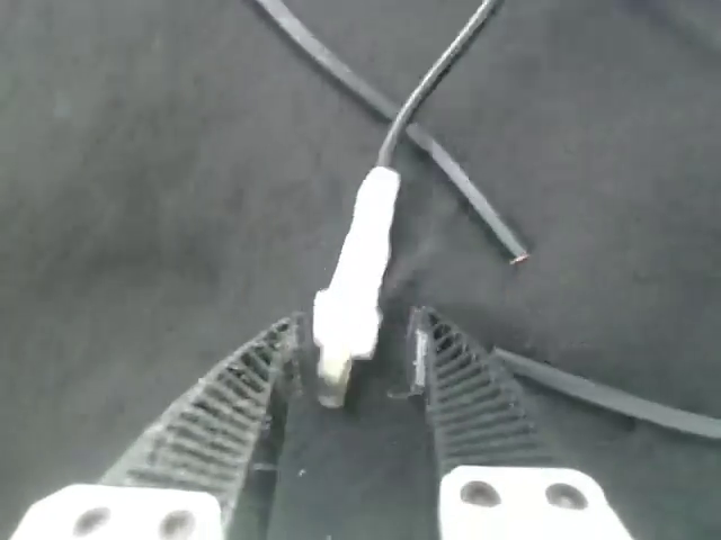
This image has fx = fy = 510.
Operator: How long would a straight line from the white two-prong plug located at 355,281 to the spot at pixel 237,333 be? [centimeters]
Robot: 3.6 cm
Operator: How far does the spot at pixel 670,122 lie from the point of view of this shot? [centimeters]
Robot: 13.5 cm
Operator: Are the camera and the spot at pixel 534,258 separated by more than 7 cm? True or false?
Robot: true
Operator: Checking: how far is the spot at pixel 237,333 from my camera right now? [centimeters]
Robot: 13.9 cm
Operator: What's the distance to the spot at pixel 113,518 from the camera position? [centimeters]
Robot: 7.2 cm
Operator: Which is the more distant of the spot at pixel 594,75 and the spot at pixel 110,492?
Robot: the spot at pixel 594,75
Operator: From this vantage point, how far off is the white two-prong plug located at 355,281? [centimeters]
Robot: 13.1 cm
Operator: How far from the camera would you say the spot at pixel 153,88 is? [centimeters]
Robot: 14.1 cm
